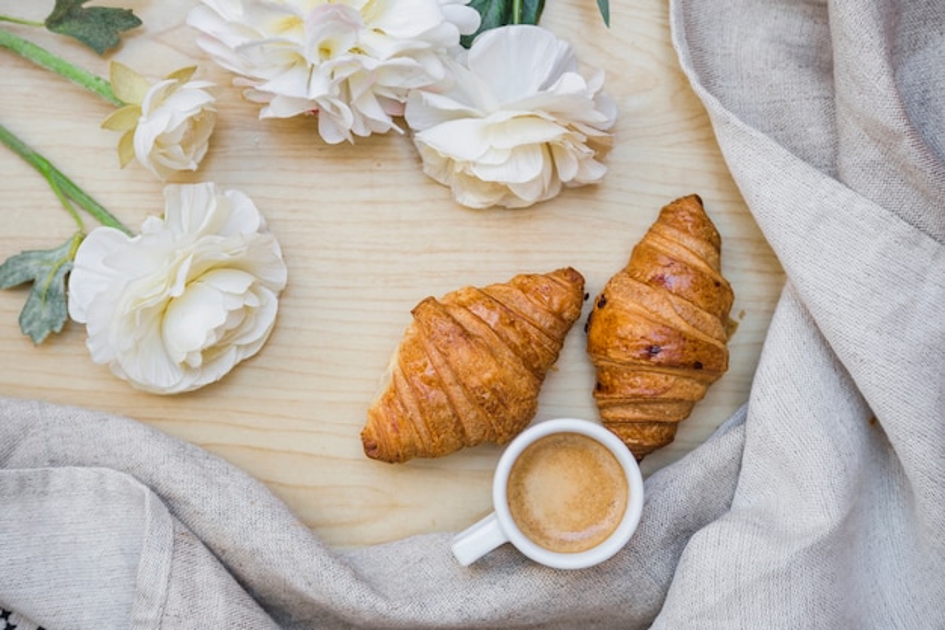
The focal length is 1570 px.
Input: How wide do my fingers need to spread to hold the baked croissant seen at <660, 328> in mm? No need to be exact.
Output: Approximately 63mm.
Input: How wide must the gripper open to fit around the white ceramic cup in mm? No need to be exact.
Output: Approximately 64mm.
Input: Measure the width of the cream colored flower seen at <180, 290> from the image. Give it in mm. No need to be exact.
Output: Approximately 96mm.
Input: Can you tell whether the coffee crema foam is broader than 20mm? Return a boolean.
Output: True
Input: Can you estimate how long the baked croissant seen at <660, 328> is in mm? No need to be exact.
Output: Approximately 119mm.
